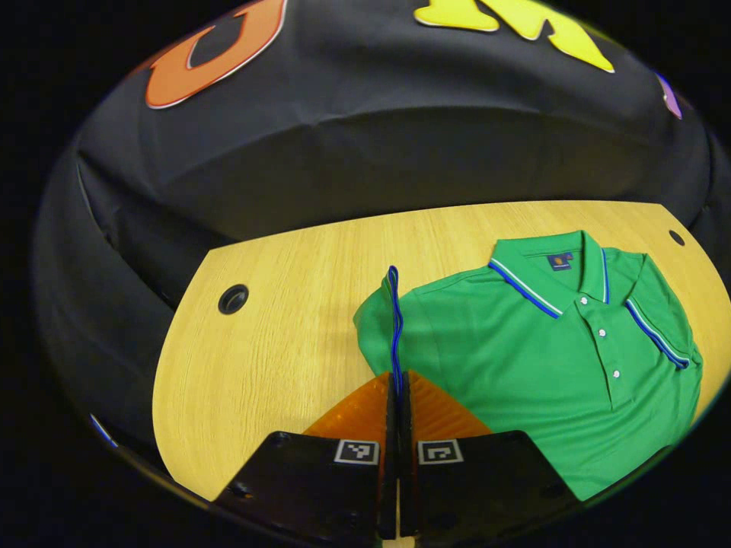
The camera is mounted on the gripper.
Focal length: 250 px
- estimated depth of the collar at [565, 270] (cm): 21
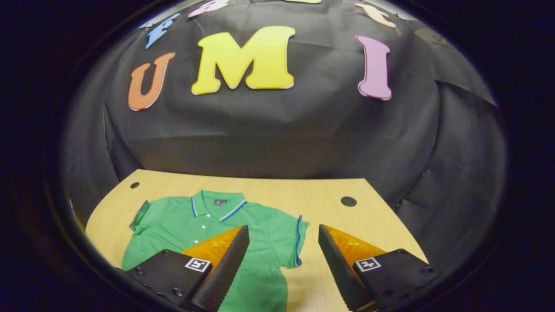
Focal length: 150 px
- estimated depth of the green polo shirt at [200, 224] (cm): 30
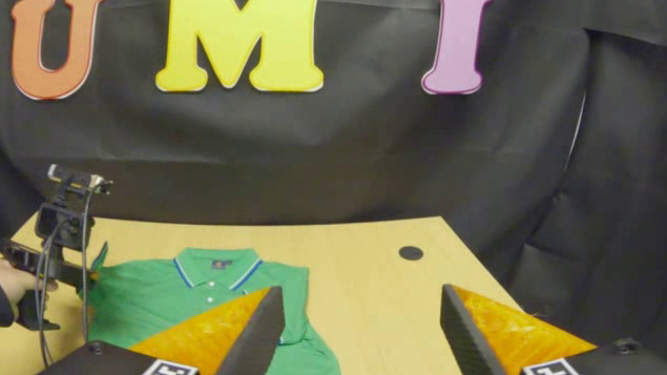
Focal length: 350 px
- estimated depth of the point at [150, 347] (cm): 9
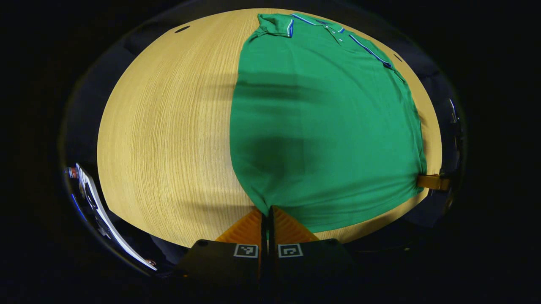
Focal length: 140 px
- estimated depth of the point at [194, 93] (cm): 13
